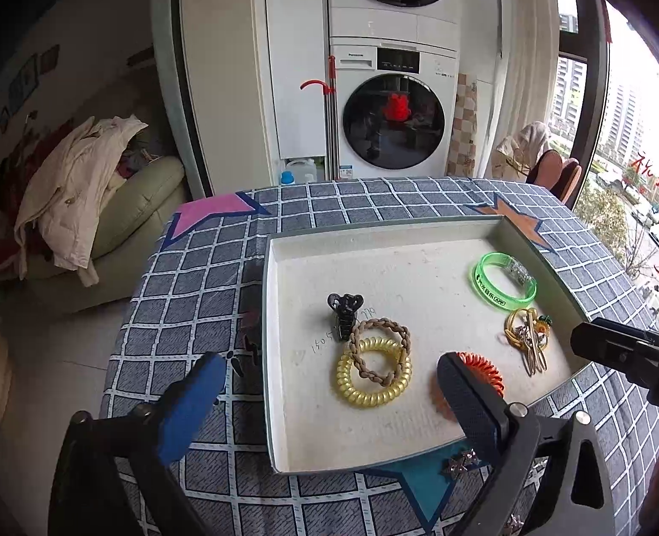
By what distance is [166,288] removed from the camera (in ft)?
0.84

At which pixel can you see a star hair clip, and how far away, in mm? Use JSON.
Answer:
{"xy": [460, 460], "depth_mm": 124}

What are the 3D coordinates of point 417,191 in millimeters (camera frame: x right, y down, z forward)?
(138, -121, 386)

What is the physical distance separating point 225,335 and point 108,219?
773 millimetres

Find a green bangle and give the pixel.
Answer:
[504, 286]

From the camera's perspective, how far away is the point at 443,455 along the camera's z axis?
0.13 meters

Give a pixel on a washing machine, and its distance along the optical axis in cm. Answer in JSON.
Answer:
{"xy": [393, 117], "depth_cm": 103.6}

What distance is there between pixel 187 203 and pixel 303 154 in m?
0.93

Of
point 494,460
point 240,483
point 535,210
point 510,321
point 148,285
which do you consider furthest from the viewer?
point 535,210

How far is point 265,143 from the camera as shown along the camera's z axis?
86.6 cm

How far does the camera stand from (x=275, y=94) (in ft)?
3.21

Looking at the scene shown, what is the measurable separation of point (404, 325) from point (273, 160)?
96.4 cm

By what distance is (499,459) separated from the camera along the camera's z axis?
0.05m

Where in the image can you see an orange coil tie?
[485, 372]

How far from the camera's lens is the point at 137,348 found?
0.653 ft

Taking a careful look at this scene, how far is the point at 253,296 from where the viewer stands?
0.794 feet

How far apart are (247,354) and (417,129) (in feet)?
4.07

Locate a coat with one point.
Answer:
(82, 190)

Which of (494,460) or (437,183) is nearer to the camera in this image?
(494,460)

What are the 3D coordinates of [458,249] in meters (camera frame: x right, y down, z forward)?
(0.149, -0.023, 0.278)

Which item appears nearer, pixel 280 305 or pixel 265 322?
pixel 265 322

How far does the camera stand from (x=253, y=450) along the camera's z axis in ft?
0.46

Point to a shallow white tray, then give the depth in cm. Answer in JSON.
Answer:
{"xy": [281, 262], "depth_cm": 27.0}
